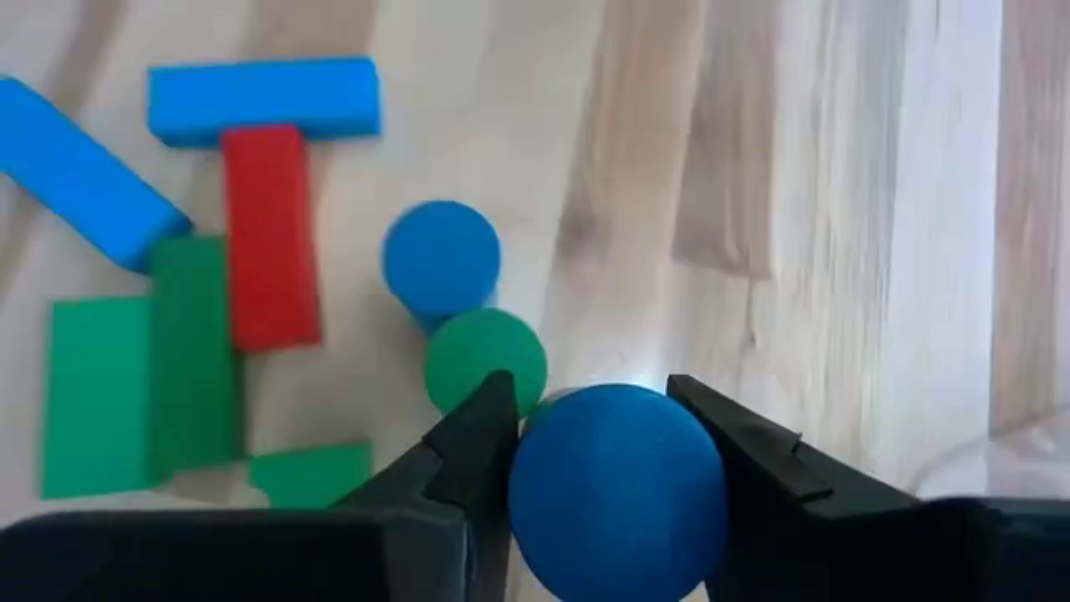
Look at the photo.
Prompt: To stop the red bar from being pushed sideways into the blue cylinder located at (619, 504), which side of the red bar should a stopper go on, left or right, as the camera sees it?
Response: Right

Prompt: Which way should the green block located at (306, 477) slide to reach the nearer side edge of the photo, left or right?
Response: Left

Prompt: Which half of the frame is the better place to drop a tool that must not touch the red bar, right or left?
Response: Right

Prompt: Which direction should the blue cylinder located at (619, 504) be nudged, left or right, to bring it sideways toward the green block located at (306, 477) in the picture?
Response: Left

